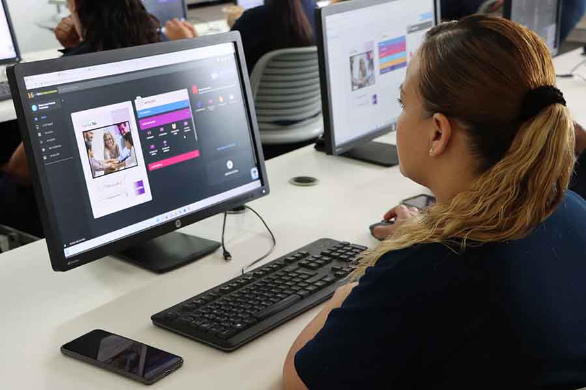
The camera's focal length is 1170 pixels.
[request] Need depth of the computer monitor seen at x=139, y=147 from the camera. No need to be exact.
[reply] 6 feet
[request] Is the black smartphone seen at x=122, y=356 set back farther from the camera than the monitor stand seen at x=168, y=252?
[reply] no
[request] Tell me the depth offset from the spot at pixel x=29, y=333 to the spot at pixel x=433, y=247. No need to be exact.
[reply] -1 foot
